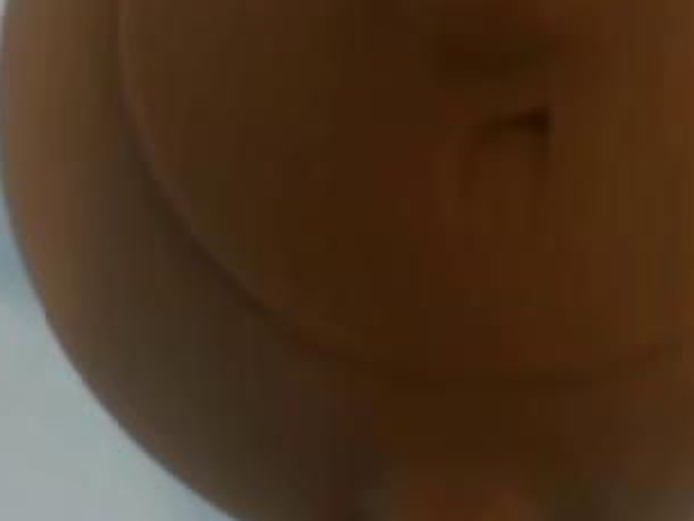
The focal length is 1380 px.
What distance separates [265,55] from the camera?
10.0 cm

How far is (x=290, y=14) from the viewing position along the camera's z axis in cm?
10.0

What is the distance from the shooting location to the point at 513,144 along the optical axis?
0.098 m

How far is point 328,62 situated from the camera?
9.9 centimetres

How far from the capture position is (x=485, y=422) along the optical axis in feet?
0.328

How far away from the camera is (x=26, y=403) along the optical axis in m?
0.267

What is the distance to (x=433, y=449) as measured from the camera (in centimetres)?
10.1

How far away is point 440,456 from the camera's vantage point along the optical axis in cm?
10.1
